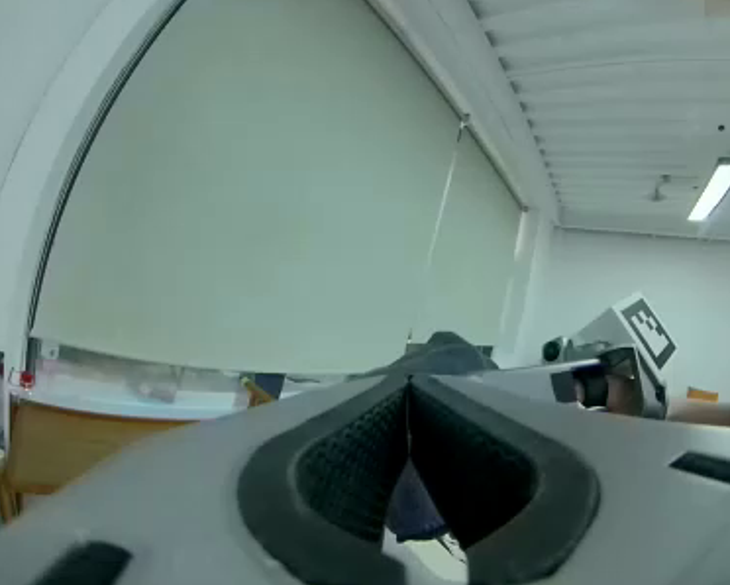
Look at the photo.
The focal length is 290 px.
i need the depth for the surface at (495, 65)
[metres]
1.7 metres.

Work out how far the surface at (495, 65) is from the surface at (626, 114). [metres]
1.3 metres.

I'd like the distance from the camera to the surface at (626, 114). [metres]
1.6 metres.

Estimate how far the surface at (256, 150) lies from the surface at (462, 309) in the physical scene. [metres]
1.9 metres.

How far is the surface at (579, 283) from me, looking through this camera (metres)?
3.5 metres.

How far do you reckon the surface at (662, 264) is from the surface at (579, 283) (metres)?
1.2 metres.

